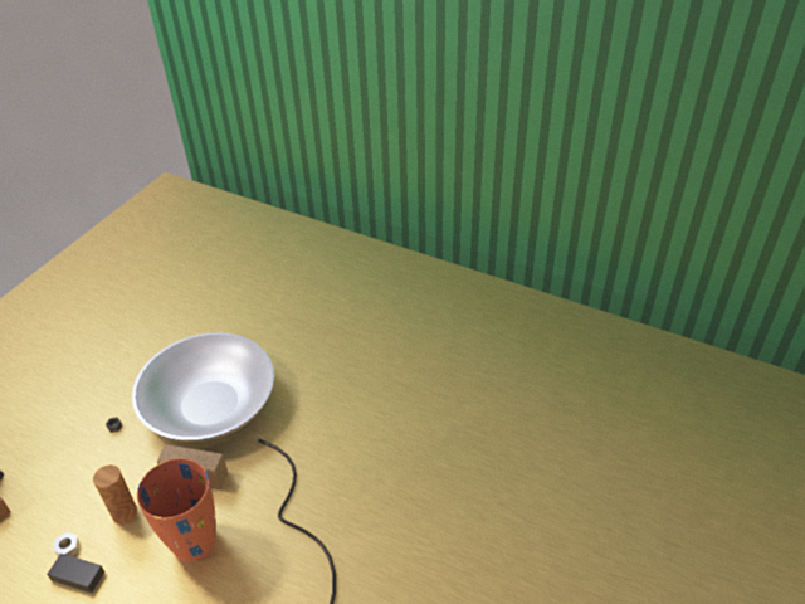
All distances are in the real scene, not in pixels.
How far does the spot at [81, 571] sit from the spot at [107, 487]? ~10.1 cm
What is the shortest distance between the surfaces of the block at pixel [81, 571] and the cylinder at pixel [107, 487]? ~6.0 cm
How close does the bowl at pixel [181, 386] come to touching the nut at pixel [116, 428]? ~3.9 cm
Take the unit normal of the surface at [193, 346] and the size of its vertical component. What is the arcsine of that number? ~31°
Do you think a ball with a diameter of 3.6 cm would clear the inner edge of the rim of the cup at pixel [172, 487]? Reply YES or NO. YES
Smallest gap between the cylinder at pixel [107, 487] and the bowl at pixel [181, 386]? ~7.9 cm
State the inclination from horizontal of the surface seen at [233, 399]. ~1°
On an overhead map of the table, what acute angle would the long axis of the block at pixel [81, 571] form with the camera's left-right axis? ~17°
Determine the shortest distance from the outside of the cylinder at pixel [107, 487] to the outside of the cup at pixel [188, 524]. ~4.9 cm
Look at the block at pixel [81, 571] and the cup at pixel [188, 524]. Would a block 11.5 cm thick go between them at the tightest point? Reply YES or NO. NO
